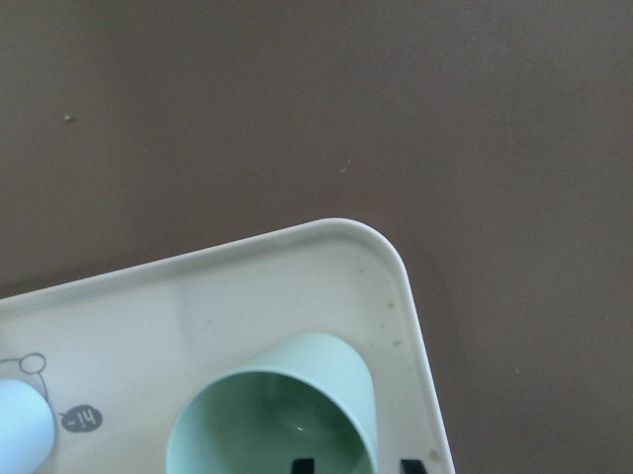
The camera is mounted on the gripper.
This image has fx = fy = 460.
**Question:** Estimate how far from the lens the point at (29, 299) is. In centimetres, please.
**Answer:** About 26.5 cm.

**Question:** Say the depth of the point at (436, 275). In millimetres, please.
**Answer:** 221 mm, roughly.

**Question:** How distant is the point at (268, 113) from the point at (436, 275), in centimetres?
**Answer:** Best guess: 11.7 cm.

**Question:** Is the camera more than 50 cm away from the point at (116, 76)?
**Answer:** no

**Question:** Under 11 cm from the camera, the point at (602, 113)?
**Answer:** no

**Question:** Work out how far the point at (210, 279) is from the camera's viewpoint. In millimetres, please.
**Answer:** About 244 mm.

